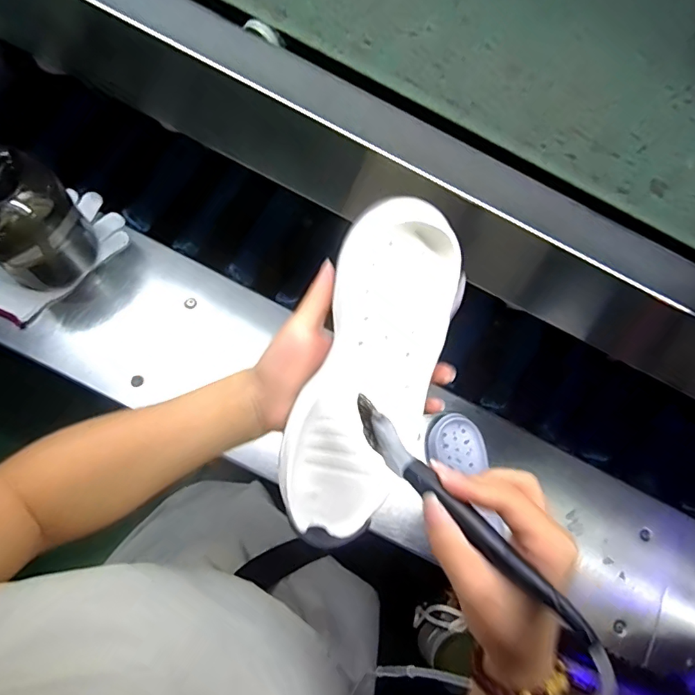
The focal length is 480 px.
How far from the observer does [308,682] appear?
292mm

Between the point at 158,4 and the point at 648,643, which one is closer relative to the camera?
the point at 158,4

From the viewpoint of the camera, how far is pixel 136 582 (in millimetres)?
279

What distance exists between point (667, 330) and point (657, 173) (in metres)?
0.390

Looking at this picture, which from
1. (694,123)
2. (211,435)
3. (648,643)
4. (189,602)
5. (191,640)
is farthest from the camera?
(648,643)

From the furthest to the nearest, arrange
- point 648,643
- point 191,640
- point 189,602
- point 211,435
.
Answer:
1. point 648,643
2. point 211,435
3. point 189,602
4. point 191,640

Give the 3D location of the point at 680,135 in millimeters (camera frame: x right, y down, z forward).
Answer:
(255, -161, 365)

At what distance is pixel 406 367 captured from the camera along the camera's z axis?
1.099 feet

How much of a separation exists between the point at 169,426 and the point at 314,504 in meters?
0.111

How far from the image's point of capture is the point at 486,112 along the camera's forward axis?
352mm

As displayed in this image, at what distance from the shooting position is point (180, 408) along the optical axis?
0.333 meters

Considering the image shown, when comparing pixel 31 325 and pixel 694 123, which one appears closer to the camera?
pixel 694 123

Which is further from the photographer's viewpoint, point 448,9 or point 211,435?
point 448,9

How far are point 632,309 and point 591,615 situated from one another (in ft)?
1.404

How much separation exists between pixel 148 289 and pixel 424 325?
468 millimetres

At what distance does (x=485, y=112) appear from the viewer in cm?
35.2

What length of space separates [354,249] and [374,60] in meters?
0.145

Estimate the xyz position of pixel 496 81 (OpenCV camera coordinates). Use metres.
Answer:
(0.110, -0.194, 0.361)

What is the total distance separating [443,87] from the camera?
14.03 inches

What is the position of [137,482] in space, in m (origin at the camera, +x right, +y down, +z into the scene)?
(-0.140, 0.091, 0.323)

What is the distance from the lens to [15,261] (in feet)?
1.992

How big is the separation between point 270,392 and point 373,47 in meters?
0.255

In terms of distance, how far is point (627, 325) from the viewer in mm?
676
